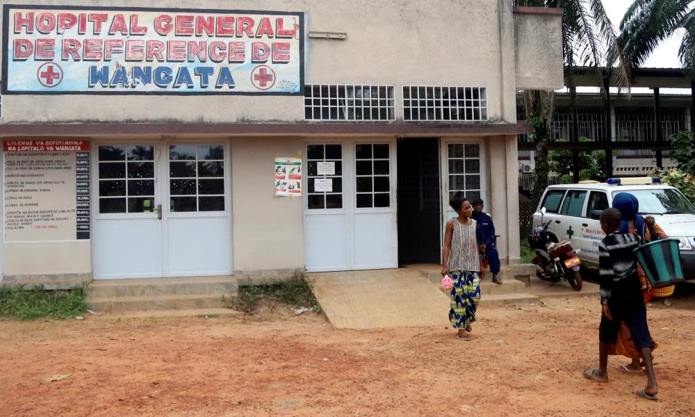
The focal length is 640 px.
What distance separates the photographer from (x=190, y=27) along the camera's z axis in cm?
963

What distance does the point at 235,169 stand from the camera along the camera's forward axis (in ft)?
32.1

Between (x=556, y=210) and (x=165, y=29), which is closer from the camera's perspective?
(x=165, y=29)

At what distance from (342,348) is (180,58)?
5137 millimetres

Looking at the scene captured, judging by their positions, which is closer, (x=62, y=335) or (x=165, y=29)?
(x=62, y=335)

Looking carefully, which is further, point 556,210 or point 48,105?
point 556,210

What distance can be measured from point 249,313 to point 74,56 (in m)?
4.51

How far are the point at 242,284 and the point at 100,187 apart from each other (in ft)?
8.62

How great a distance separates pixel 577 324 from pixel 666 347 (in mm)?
1332

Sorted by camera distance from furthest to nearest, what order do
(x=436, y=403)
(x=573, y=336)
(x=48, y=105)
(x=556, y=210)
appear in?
(x=556, y=210) > (x=48, y=105) > (x=573, y=336) > (x=436, y=403)

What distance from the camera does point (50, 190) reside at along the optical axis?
9.41 m

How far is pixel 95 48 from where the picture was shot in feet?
30.7

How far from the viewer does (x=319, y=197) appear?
1030 cm

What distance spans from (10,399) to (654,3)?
1942cm

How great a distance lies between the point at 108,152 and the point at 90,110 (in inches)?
29.4

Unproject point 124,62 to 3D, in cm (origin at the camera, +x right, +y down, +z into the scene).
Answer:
(-328, -215, 942)

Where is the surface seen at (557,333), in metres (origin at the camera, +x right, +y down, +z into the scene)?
(2.51, 1.49, 7.68)

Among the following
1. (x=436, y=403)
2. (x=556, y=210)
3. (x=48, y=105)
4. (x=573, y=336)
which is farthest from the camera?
(x=556, y=210)

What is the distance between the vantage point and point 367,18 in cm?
1015

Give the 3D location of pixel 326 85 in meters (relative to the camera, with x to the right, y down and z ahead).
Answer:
(-0.33, -1.92, 10.00)

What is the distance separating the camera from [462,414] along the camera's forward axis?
193 inches

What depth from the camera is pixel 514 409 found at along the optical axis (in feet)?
16.4

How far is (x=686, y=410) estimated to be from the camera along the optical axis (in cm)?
490
